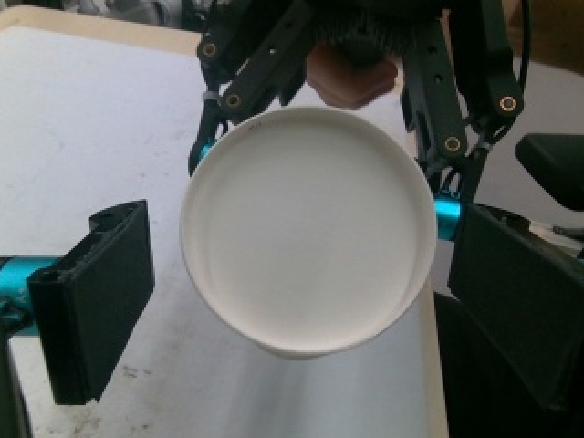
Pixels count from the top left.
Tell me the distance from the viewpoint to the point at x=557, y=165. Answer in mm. 330 mm
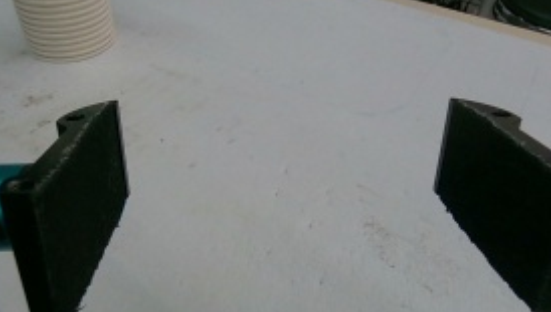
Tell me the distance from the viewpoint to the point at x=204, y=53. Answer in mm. 361 mm
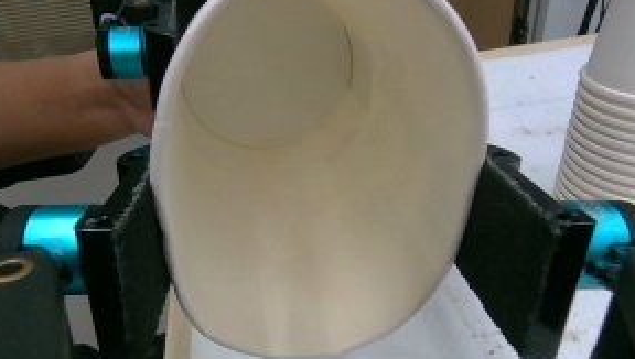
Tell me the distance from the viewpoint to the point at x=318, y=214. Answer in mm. 143 mm
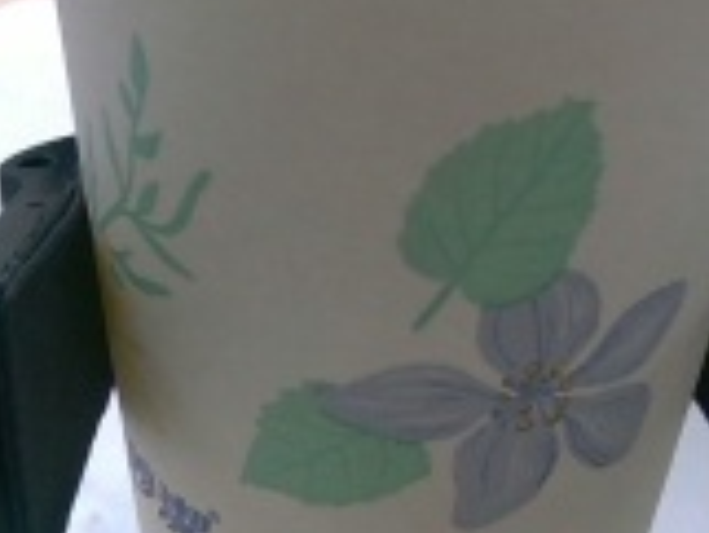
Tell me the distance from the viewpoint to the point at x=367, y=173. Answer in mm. 65 mm
